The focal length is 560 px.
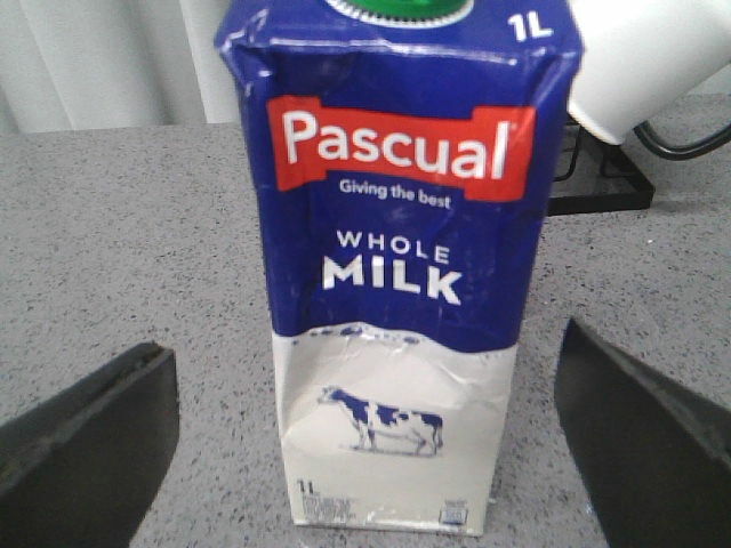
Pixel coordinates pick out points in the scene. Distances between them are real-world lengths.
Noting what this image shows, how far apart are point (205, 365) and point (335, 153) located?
203 mm

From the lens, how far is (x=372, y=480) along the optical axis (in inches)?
7.70

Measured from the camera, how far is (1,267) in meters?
0.358

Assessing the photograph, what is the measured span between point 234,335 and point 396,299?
0.184 meters

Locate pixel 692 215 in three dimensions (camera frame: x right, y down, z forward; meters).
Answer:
(0.217, -0.024, 0.378)

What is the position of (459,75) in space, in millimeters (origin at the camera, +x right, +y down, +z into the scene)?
(18, -33, 108)

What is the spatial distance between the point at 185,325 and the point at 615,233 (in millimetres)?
271

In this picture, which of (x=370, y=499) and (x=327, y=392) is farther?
(x=370, y=499)

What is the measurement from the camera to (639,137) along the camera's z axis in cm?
33.6

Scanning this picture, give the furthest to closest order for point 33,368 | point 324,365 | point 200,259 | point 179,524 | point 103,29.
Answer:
1. point 103,29
2. point 200,259
3. point 33,368
4. point 179,524
5. point 324,365

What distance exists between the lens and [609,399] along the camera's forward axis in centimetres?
9.3

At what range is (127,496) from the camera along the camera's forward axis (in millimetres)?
90

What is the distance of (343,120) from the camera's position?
117mm

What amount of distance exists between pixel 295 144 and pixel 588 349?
0.072 m

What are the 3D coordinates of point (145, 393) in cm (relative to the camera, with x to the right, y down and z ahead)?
(-3.7, 2.4, 9.5)

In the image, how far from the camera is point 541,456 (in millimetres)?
248

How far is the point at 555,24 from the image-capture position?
11.2 centimetres

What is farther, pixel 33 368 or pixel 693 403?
pixel 33 368

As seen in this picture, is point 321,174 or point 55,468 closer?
point 55,468

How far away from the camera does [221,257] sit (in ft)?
1.180

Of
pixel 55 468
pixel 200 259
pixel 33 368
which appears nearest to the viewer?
pixel 55 468

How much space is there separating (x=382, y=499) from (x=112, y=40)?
0.414 metres

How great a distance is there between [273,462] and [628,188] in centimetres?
29.1
